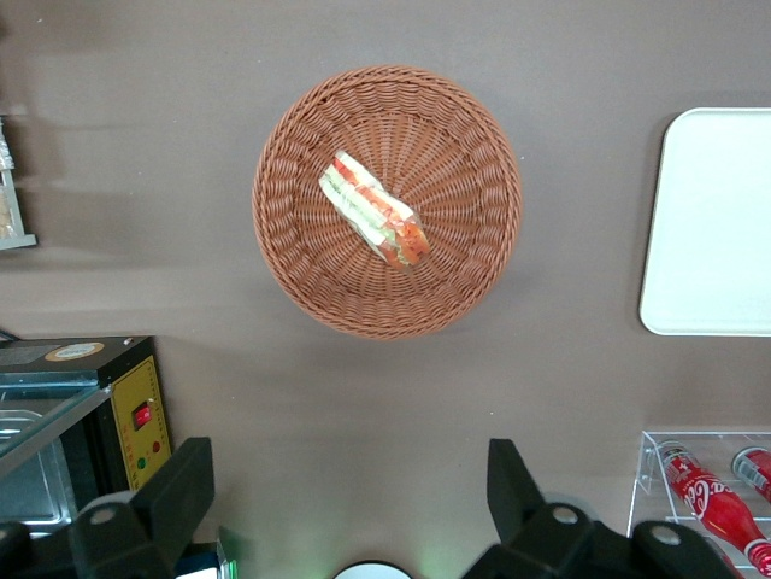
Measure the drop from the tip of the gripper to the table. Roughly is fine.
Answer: 43cm.
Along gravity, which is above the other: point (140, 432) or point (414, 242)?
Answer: Point (414, 242).
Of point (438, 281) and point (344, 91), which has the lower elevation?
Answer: Point (438, 281).
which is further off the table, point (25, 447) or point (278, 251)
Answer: Point (25, 447).
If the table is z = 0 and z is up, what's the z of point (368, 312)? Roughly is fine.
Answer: 3cm.
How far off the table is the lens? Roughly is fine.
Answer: 57cm.
